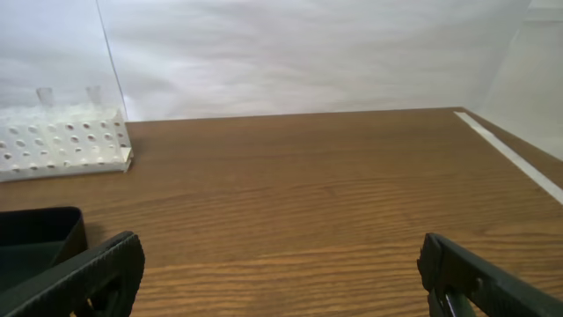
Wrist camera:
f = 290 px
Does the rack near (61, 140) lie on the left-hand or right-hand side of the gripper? Left.
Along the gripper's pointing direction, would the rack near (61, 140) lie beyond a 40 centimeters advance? No.
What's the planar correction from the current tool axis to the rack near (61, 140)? 31.4 centimeters to the left, then 9.1 centimeters down.
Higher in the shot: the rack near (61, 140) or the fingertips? The rack near (61, 140).
